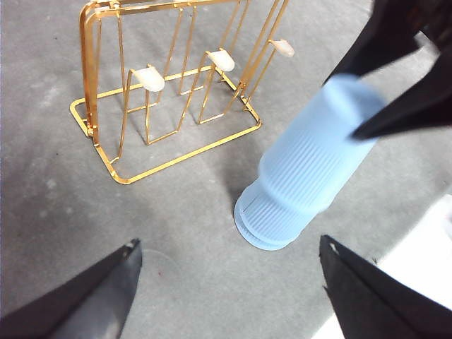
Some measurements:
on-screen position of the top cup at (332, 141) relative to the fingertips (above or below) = above
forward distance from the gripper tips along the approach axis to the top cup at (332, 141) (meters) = 0.141
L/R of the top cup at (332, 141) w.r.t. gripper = right
